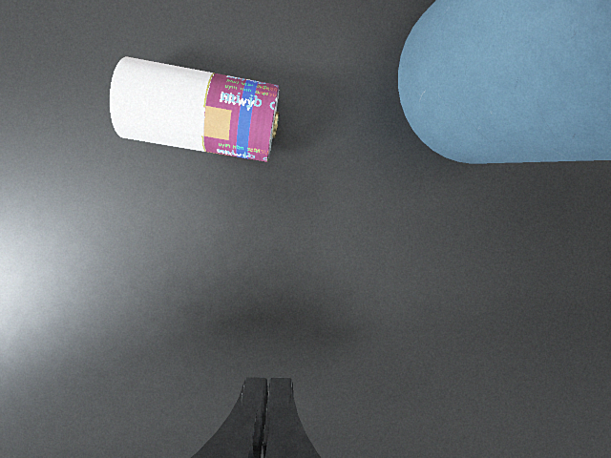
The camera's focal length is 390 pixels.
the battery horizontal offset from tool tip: Left by 2 centimetres.
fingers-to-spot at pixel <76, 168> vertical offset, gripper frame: Up by 6 centimetres.
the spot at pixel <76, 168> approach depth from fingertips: 4 centimetres.
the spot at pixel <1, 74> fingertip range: 14 centimetres.
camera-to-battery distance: 12 centimetres.
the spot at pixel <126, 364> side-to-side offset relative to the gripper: Left by 6 centimetres.
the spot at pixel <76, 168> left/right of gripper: Left.
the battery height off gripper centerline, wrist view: Up by 9 centimetres.
